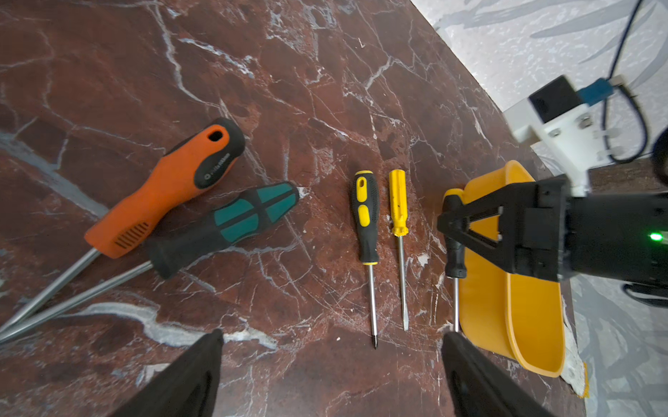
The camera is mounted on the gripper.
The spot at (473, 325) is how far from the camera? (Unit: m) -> Estimated at 0.286 m.
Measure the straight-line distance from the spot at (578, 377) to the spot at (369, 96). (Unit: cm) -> My estimate is 66.5 cm.
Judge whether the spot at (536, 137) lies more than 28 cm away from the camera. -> No.
